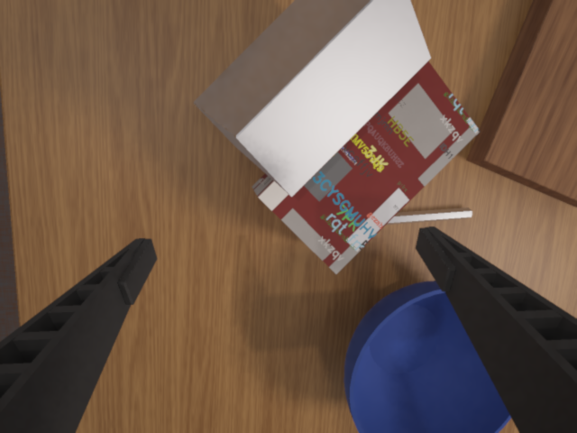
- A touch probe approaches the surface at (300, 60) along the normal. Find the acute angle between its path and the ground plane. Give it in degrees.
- 23°
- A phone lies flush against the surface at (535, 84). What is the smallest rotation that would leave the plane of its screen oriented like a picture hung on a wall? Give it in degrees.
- 90°
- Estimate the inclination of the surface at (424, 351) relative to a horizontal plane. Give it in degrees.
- 0°
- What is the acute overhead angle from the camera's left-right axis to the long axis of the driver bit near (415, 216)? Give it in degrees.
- 2°
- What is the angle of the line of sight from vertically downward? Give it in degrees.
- 14°
